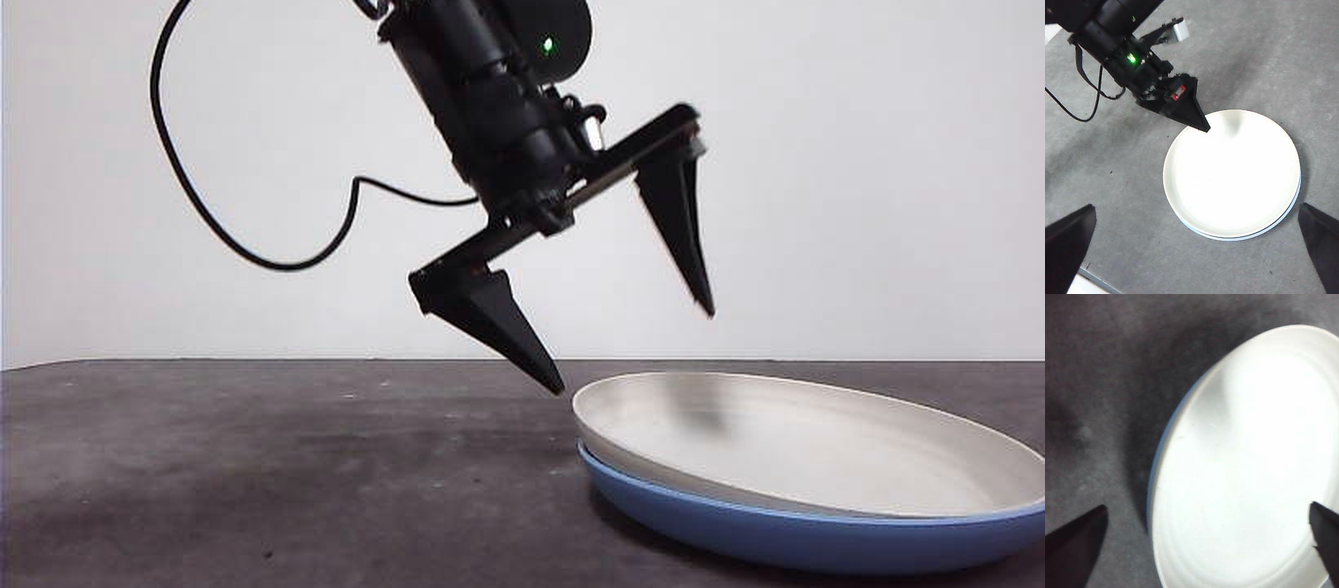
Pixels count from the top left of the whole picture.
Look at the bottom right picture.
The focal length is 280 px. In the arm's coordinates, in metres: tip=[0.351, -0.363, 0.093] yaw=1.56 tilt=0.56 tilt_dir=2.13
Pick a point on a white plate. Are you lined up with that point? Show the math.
White plate: at (1267, 468)
Spot straight below the gripper: (1168, 486)
Error right in the image: about 0.079 m
Error up in the image: about 0.005 m
Image right, in the arm's axes = (cos(yaw), sin(yaw)) = (cos(1.56), sin(1.56)) = (0.011, 1.000)
Image up, in the arm's axes = (-sin(yaw), cos(yaw)) = (-1.000, 0.011)
Move = error right * image right + error up * image up = 0.079 * (0.011, 1.000) + 0.005 * (-1.000, 0.011) = (-0.004, 0.079) m
Target = tip + move = (0.351, -0.363) + (-0.004, 0.079) = (0.347, -0.284) m
Length of the move = sqrt((-0.004)^2 + 0.079^2) = 0.079 m
Lined up (within 0.02 m)? 0.079 >= 0.02, so no
